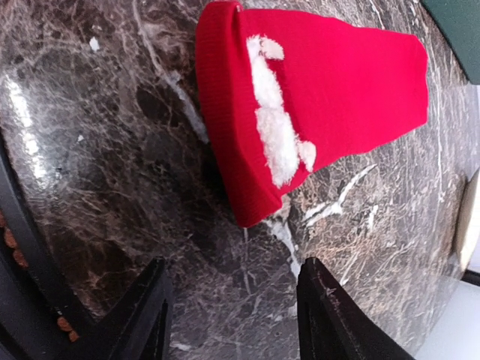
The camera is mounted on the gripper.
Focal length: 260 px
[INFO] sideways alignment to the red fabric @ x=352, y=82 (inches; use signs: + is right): 2.5
